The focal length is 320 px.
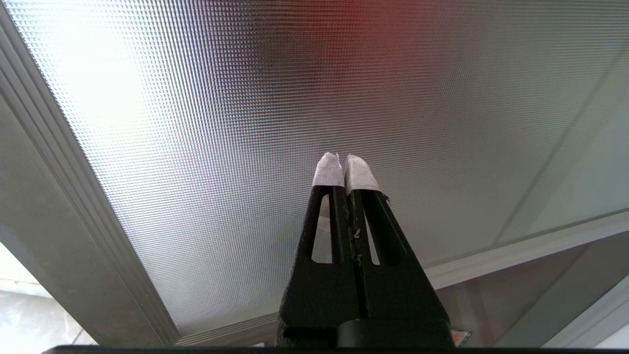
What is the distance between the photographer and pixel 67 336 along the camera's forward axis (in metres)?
1.088

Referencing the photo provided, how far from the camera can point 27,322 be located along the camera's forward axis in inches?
43.93

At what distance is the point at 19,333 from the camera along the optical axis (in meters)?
1.092

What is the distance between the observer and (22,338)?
1082 mm
